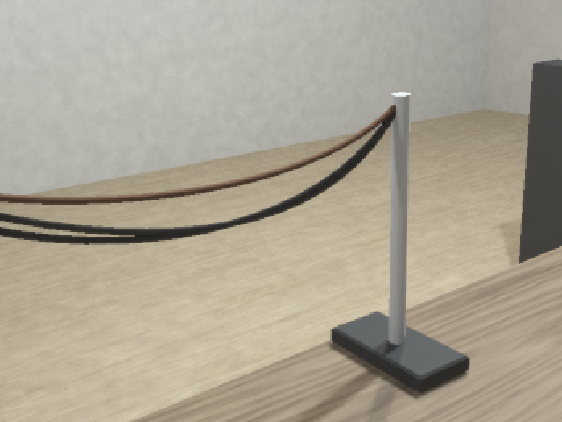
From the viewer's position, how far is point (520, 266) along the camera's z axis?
0.77m

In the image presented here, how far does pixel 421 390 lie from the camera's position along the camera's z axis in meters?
0.54

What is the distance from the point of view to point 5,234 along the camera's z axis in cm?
38.6

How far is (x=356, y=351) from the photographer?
1.951 ft

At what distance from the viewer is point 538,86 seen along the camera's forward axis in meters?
2.08

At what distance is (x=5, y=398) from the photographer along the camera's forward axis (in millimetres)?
1760

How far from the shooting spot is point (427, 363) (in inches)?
21.82

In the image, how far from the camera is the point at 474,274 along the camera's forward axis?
2378mm

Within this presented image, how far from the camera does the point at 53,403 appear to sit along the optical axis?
173.1 centimetres
